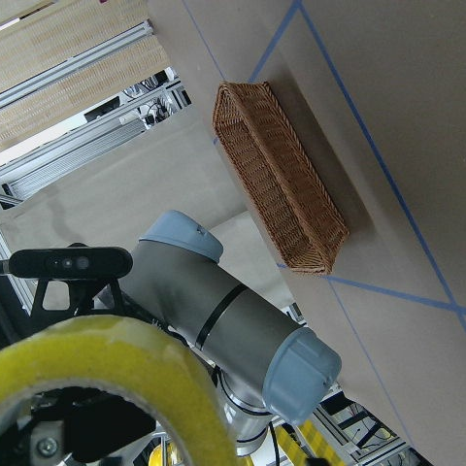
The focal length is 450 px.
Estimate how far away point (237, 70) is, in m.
0.806
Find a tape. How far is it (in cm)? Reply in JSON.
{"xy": [121, 356], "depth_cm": 16.6}
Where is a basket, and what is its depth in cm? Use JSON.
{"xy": [307, 230], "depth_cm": 66.0}
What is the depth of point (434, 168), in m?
0.427
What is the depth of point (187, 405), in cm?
16.5
